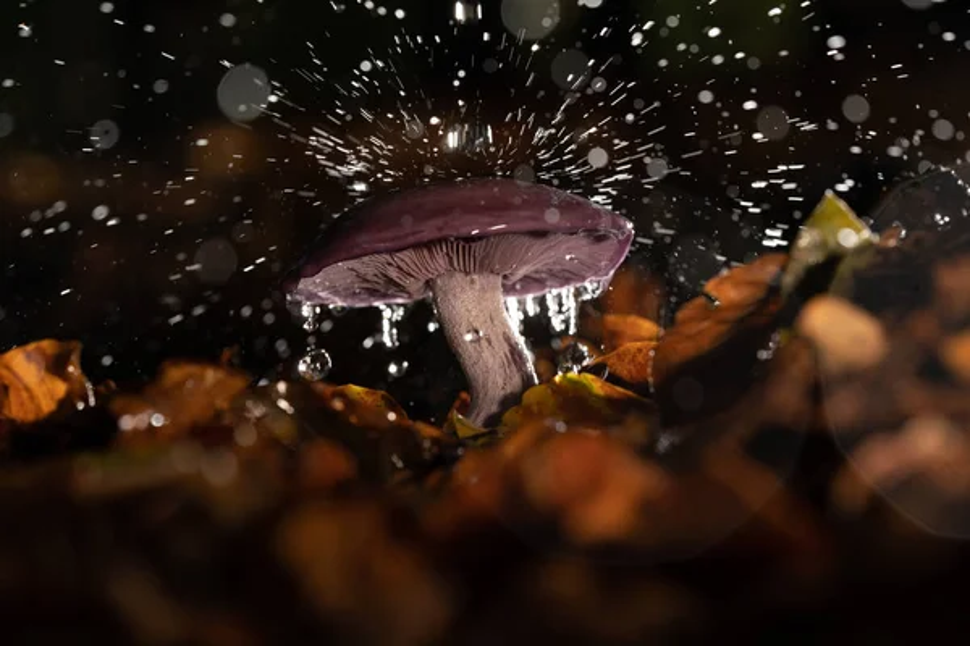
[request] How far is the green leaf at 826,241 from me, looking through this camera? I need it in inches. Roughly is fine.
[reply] 12 inches
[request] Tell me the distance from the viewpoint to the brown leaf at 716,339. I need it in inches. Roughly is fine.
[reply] 11 inches
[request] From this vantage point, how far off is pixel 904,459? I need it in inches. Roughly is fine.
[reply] 9 inches
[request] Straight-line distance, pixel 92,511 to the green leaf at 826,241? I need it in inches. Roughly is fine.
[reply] 7 inches
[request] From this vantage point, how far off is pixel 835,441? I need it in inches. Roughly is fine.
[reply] 10 inches
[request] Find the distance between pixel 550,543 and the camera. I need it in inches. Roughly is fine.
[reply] 9 inches
